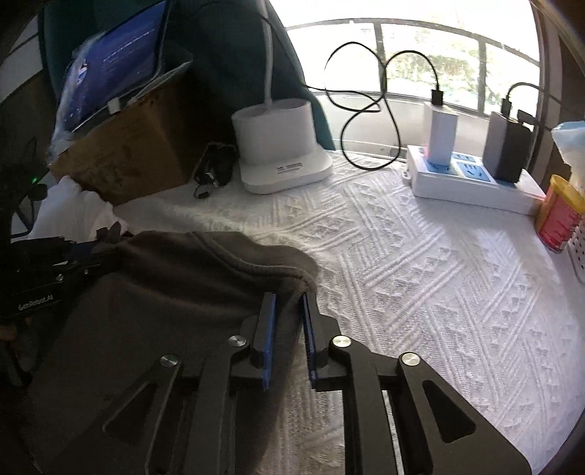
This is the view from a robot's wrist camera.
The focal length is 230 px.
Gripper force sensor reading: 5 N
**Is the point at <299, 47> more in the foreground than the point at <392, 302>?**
no

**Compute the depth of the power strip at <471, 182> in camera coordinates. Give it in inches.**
Maybe 6.3 inches.

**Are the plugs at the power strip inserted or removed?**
The plugs are inserted into the power strip.

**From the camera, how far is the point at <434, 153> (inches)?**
The camera is 7.0 inches from the point at <434, 153>.

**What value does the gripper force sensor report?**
5 N

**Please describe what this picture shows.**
Black gripper jaws are positioned at a piece of dark fabric lying on a white textured surface, with a power strip, cables and other items near a window in the background.

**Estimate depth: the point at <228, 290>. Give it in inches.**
About 4.9 inches.

